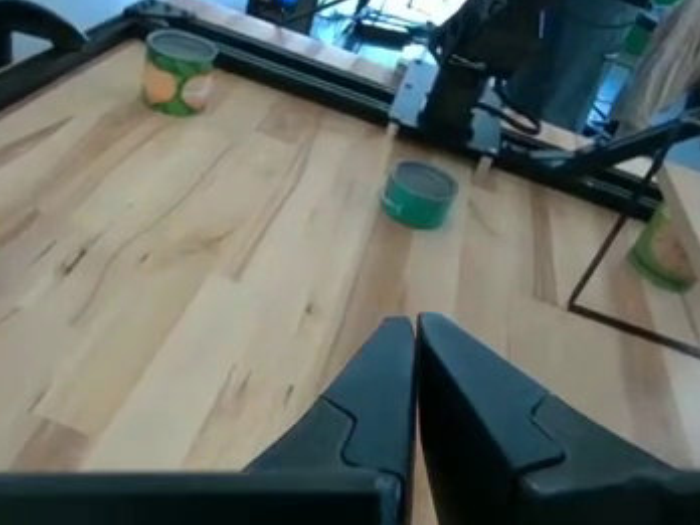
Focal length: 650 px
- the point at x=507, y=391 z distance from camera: 8 cm
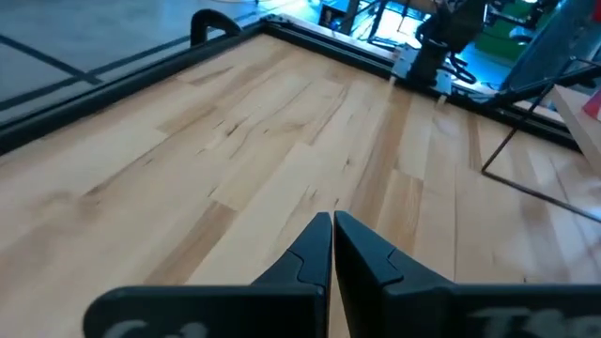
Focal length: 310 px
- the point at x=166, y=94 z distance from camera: 43 cm
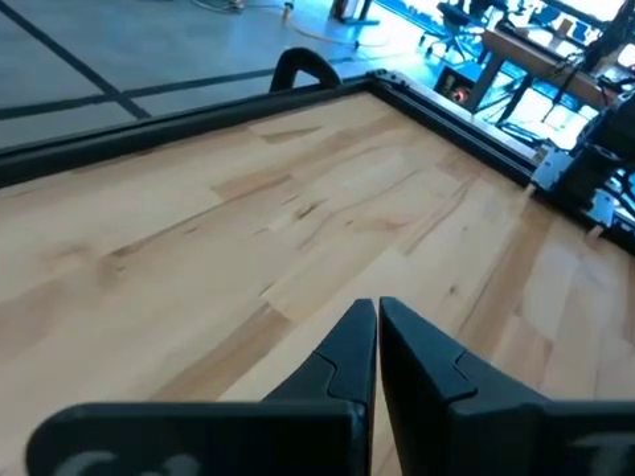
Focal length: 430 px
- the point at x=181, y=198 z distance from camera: 38 cm
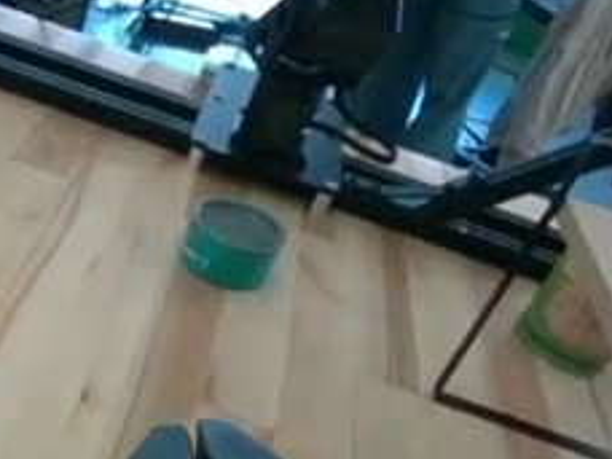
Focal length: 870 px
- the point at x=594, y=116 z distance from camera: 300 cm
